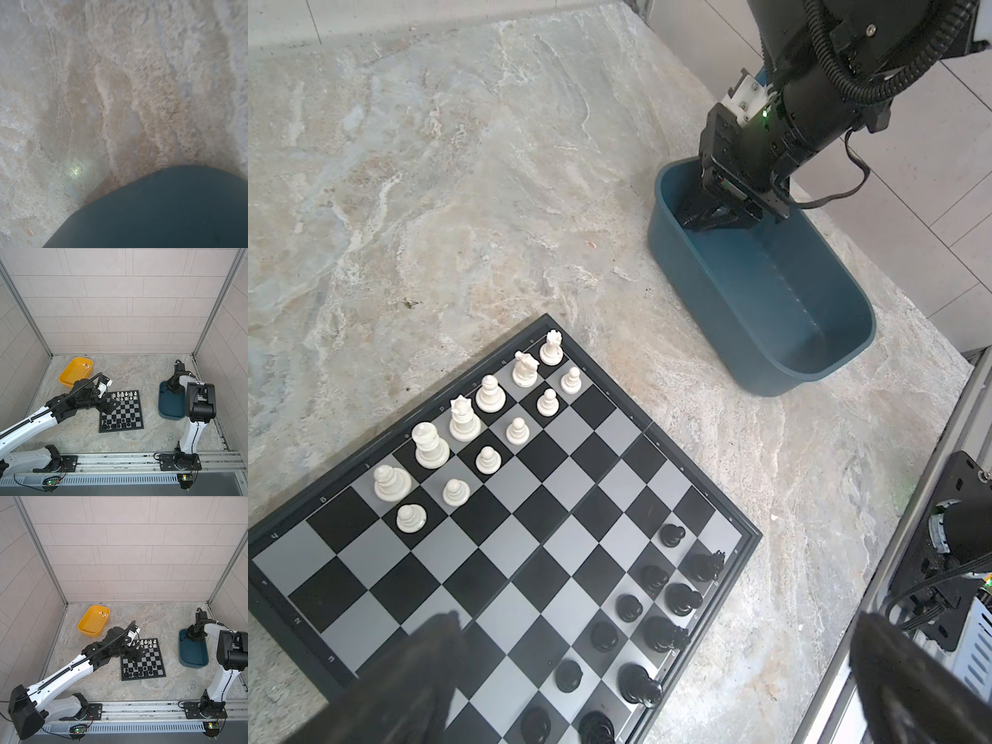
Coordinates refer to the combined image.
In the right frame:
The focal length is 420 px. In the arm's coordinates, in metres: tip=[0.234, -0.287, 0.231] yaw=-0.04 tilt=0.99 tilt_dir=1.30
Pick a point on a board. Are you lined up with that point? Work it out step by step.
Board: pixel (546, 515)
Where the gripper would land, going straight down: (549, 635)
Error right in the picture ≈ -0.011 m
Error up in the picture ≈ 0.069 m
Picture right, in the arm's axes = (cos(yaw), sin(yaw)) = (cos(-0.04), sin(-0.04)) = (0.999, -0.040)
Picture up, in the arm's axes = (-sin(yaw), cos(yaw)) = (0.040, 0.999)
Move = error right × picture right + error up × picture up = -0.011 × (0.999, -0.040) + 0.069 × (0.040, 0.999) = (-0.008, 0.069) m
Target = tip + move = (0.234, -0.287) + (-0.008, 0.069) = (0.226, -0.218) m
Distance to move = √((-0.008)² + 0.069²) = 0.069 m
Lined up (within 0.02 m)? 0.069 ≥ 0.02, so no
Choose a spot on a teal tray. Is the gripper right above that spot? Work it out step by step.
Teal tray: pixel (765, 380)
Where the gripper would land, going straight down: (549, 635)
Error right in the picture ≈ 0.173 m
Error up in the picture ≈ 0.193 m
Picture right, in the arm's axes = (cos(yaw), sin(yaw)) = (cos(-0.04), sin(-0.04)) = (0.999, -0.040)
Picture up, in the arm's axes = (-sin(yaw), cos(yaw)) = (0.040, 0.999)
Move = error right × picture right + error up × picture up = 0.173 × (0.999, -0.040) + 0.193 × (0.040, 0.999) = (0.181, 0.186) m
Target = tip + move = (0.234, -0.287) + (0.181, 0.186) = (0.415, -0.101) m
Distance to move = √(0.181² + 0.186²) = 0.260 m
Lined up (within 0.02 m)? 0.260 ≥ 0.02, so no
